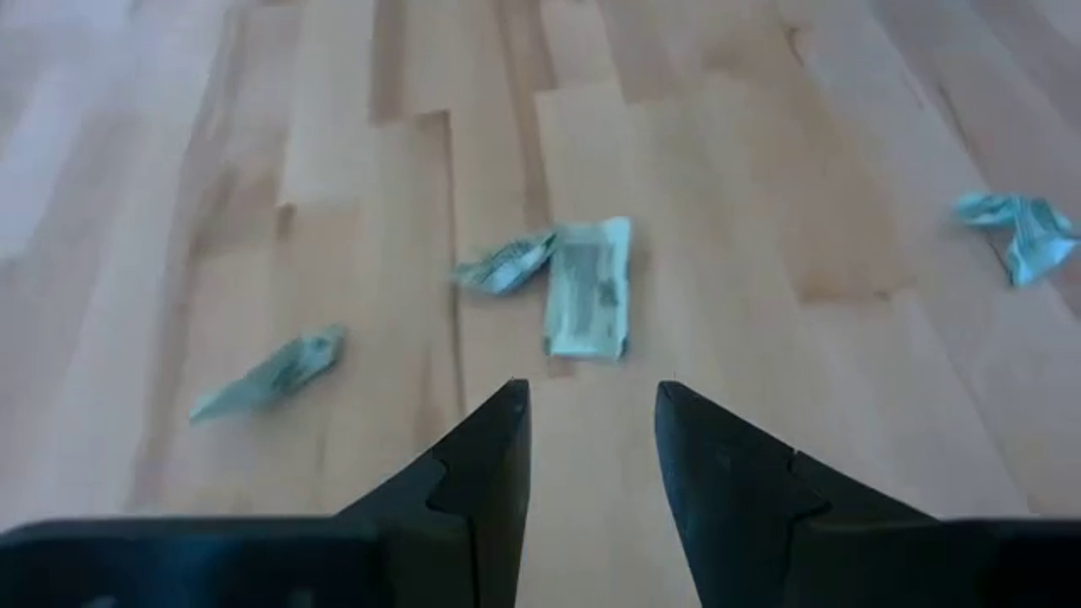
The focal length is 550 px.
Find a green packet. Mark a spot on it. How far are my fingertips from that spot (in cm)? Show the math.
Where the fingertips would meet: at (596, 404), depth ~ 11.0 cm
Green packet: at (306, 357), depth ~ 21.1 cm
Forward = object depth - fingertip depth = 21.1 - 11.0 = 10.1 cm
Right of the fingertips ~ -10.2 cm
Down from the fingertips ~ 0.0 cm
Distance = sqrt(forward**2 + right**2 + down**2) = sqrt(10.1**2 + (-10.2)**2 + 0.0**2) = 14.4 cm
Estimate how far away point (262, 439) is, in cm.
20.7
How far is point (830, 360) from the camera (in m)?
0.194
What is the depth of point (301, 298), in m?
0.236
